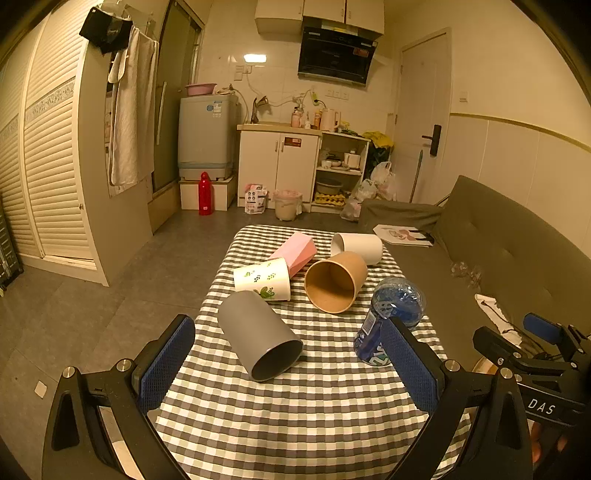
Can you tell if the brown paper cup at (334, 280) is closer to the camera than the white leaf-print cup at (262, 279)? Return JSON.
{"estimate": false}
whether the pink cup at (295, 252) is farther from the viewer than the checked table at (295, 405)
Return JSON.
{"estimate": true}
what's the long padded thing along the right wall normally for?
Sitting on
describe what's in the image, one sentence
Two black grippers with blue pads reach over a cloth-covered table holding several cups and a bottle, with a sofa to the right and a kitchen area behind.
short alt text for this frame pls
Tabletop items between robot grippers
